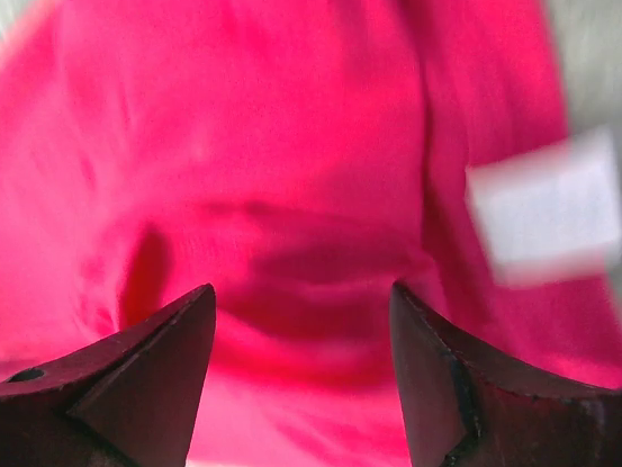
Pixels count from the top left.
Operator: Find the depth of point x=322, y=149.
Robot: 13.5 centimeters
Operator: How far is it from point x=620, y=45 over to point x=591, y=350?
Robot: 8.7 centimeters
Operator: What distance separates point x=470, y=266 from the camera?
Robot: 13.6 centimeters
Operator: So how far away from us is point x=591, y=350 in this picture?
Robot: 13.2 centimeters
Operator: Which object, point x=620, y=45 or point x=164, y=63, has more distance to the camera?
Robot: point x=164, y=63
